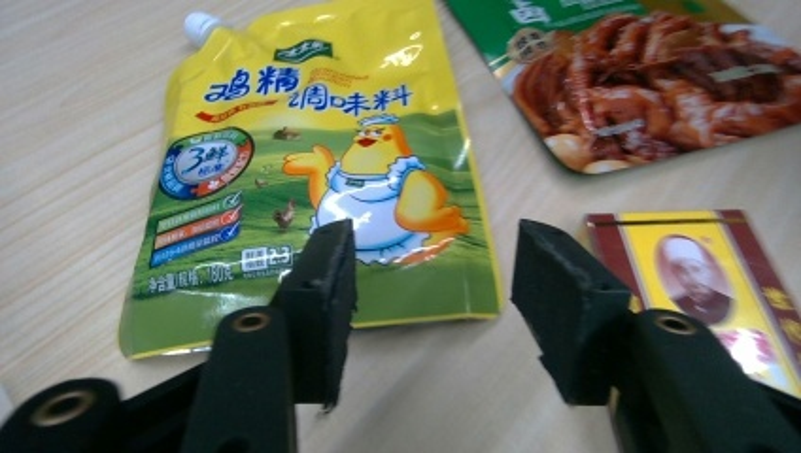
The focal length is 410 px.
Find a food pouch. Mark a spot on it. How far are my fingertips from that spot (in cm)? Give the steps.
Where the fingertips would meet: pixel (435, 253), depth ≈ 11.4 cm
Food pouch: pixel (316, 131), depth ≈ 18.2 cm
Ahead = object depth - fingertip depth = 18.2 - 11.4 = 6.8 cm
Right of the fingertips ≈ -4.7 cm
Down from the fingertips ≈ -5.0 cm
Distance = √(ahead² + right² + down²) = √(6.8² + (-4.7)² + (-5.0)²) = 9.7 cm
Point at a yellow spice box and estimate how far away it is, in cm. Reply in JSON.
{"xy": [688, 259], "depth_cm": 14.0}
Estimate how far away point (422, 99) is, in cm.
19.9
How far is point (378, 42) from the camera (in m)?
0.224
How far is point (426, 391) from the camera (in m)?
0.144
